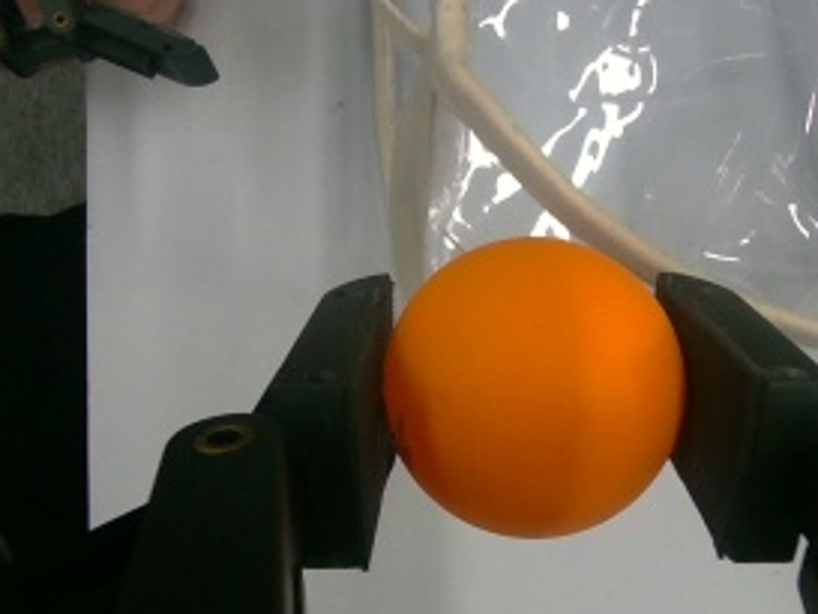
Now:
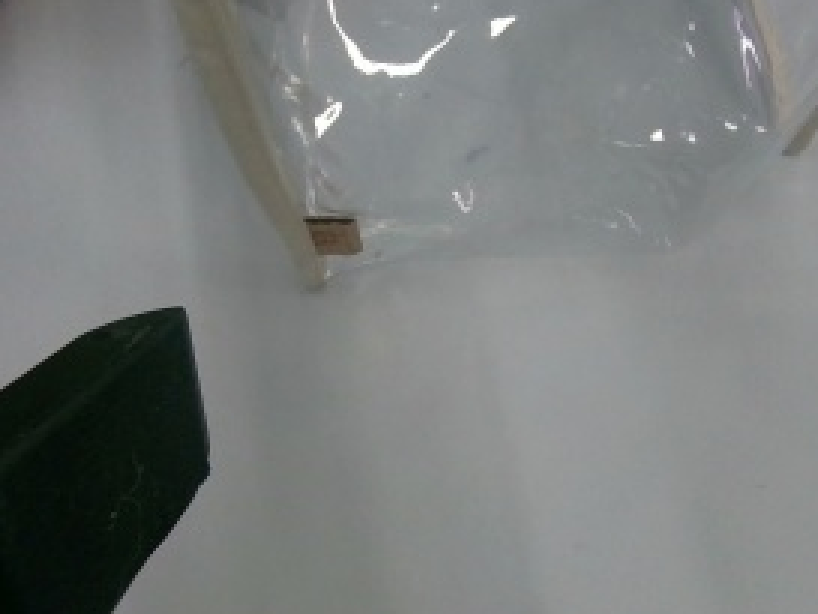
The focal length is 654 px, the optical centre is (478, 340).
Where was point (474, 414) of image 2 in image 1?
hidden
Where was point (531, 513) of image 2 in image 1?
[575, 561]
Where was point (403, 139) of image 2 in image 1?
[518, 211]
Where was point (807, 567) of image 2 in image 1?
out of view
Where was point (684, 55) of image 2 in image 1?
[787, 173]
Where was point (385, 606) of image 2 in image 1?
out of view
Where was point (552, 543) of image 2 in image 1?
[588, 590]
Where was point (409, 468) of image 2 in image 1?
hidden
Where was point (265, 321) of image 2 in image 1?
hidden
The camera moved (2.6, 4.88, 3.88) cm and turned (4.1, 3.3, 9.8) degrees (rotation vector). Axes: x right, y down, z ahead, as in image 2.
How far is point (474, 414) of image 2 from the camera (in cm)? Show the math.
In image 1: hidden, so can't triangulate
Depth ≈ 27.2 cm
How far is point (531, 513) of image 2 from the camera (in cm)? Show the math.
In image 1: (575, 561)
Lens distortion: small
Without the rotation = (575, 561) rotated by (-4.1, -3.3, -9.8) degrees = (580, 595)
Shift in y = 595 - 513 = 82 px
Pixels from centre = 595 - 340 = 255 px
Depth = (focal length × move down - pixels from centre × move ahead) / shift = (654 × 4.88 - 255 × 3.88) / 82 = (3191.52 - 989.4) / 82 = 2202.12 / 82 = 26.9 cm
